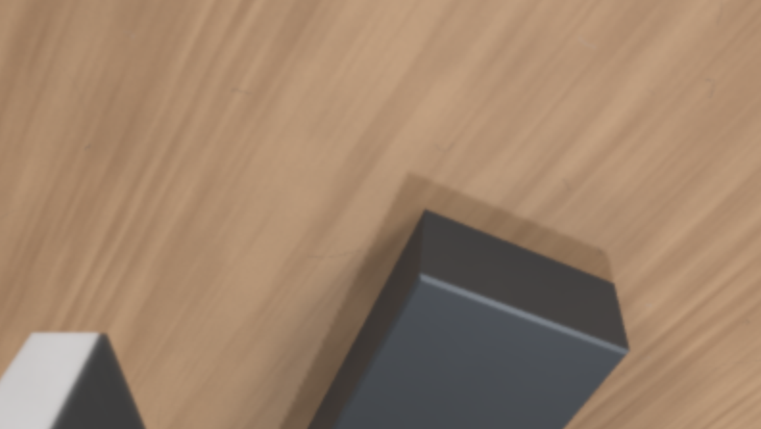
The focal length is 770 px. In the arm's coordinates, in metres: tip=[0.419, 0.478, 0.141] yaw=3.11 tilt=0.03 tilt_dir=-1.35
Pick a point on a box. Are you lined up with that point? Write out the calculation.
Box: at (442, 403)
Spot straight below the gripper: (516, 93)
Error right in the picture ≈ -0.015 m
Error up in the picture ≈ -0.063 m
Picture right, in the arm's axes = (cos(yaw), sin(yaw)) = (cos(3.11), sin(3.11)) = (-1.000, 0.032)
Picture up, in the arm's axes = (-sin(yaw), cos(yaw)) = (-0.032, -1.000)
Move = error right · picture right + error up · picture up = -0.015 · (-1.000, 0.032) + (-0.063) · (-0.032, -1.000) = (0.017, 0.063) m
New position = tip + move = (0.419, 0.478) + (0.017, 0.063) = (0.436, 0.541) m
Length of the move = √(0.017² + 0.063²) = 0.065 m
Lined up (within 0.02 m)? 0.065 ≥ 0.02, so no
